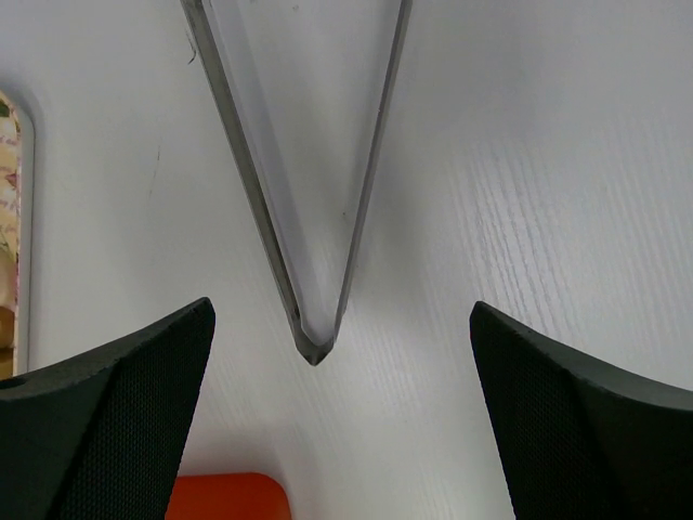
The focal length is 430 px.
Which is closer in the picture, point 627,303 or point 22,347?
point 627,303

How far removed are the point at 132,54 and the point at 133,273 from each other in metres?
0.122

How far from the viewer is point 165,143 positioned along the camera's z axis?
0.770 ft

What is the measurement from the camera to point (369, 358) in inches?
9.73

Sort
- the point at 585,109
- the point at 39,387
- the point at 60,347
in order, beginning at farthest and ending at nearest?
the point at 60,347, the point at 585,109, the point at 39,387

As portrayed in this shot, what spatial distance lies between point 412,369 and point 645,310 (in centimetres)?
13.0

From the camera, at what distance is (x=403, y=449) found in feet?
0.841

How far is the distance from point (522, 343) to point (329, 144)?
0.155 metres

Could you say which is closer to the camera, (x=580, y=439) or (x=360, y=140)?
(x=580, y=439)

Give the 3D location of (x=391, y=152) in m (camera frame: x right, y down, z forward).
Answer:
(0.023, -0.056, 0.223)

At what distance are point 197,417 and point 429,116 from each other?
0.743 feet

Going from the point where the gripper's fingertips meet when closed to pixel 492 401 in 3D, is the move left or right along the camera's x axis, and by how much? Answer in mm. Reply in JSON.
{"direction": "right", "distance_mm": 46}

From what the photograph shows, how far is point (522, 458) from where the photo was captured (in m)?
0.105

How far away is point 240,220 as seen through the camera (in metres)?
0.239

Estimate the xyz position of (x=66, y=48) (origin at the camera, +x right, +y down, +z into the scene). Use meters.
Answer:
(-0.154, -0.116, 0.230)

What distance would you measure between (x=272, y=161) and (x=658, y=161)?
0.198 meters

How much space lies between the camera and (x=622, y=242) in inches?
8.65

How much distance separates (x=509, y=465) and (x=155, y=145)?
0.228 metres

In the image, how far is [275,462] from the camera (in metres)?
0.267

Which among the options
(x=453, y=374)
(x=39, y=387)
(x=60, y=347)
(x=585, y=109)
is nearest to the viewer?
(x=39, y=387)

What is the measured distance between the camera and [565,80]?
0.683 feet

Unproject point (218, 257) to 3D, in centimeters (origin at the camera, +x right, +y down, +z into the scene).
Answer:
(-7.5, -0.1, 24.5)

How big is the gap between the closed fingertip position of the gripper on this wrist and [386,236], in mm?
91

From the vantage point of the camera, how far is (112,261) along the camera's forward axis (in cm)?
25.2

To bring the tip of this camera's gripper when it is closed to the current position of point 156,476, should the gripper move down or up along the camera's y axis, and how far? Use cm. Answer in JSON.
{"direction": "down", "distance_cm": 3.7}

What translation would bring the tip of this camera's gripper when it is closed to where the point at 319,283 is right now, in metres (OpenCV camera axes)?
(-0.013, -0.004, 0.092)

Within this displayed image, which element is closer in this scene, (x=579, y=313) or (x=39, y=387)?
(x=39, y=387)
